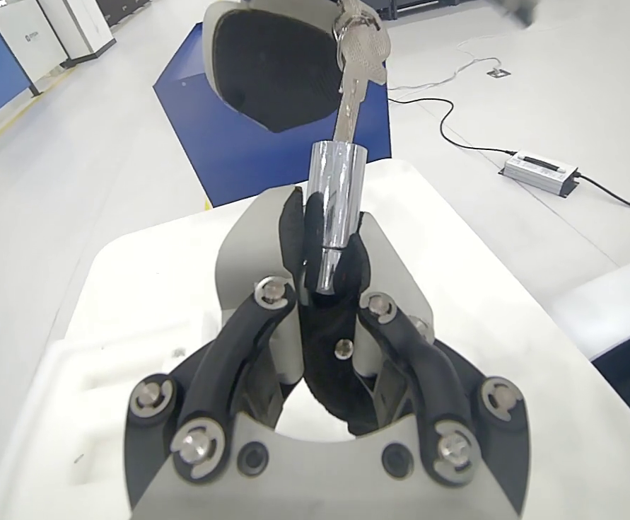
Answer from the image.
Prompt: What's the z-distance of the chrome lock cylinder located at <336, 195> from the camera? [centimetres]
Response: 11.0

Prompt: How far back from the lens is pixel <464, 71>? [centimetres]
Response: 224.7

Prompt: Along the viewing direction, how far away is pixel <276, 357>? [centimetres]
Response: 9.1

